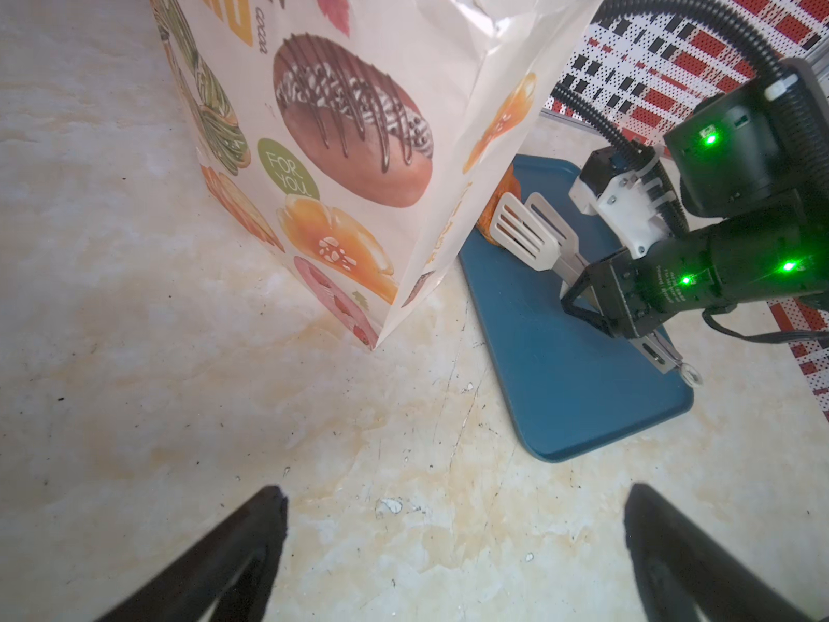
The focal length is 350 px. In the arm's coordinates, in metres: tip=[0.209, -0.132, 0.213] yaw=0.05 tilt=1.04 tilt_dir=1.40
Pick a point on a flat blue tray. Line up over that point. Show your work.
Flat blue tray: at (570, 387)
Spot straight below the gripper: (353, 522)
Offset right in the picture ≈ 0.213 m
Offset up in the picture ≈ 0.117 m
Picture right, in the arm's axes = (cos(yaw), sin(yaw)) = (cos(0.05), sin(0.05)) = (0.999, 0.050)
Picture up, in the arm's axes = (-sin(yaw), cos(yaw)) = (-0.050, 0.999)
Move = offset right × picture right + offset up × picture up = 0.213 × (0.999, 0.050) + 0.117 × (-0.050, 0.999) = (0.207, 0.128) m
Goal = tip + move = (0.209, -0.132) + (0.207, 0.128) = (0.416, -0.004) m
Length of the move = √(0.207² + 0.128²) = 0.243 m
Lined up already (within 0.02 m)? 0.243 ≥ 0.02, so no
